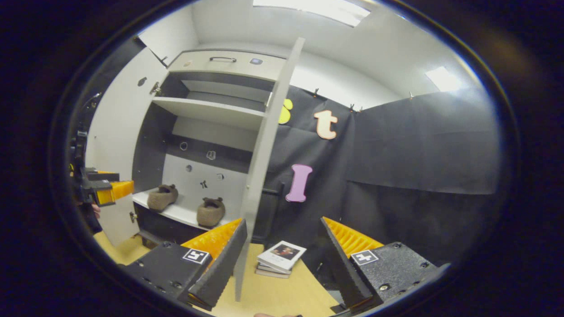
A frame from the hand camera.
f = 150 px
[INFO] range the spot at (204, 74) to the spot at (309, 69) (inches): 39.1
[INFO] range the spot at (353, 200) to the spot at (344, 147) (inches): 18.7
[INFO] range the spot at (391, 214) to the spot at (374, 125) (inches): 27.0
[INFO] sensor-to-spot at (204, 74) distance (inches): 16.6
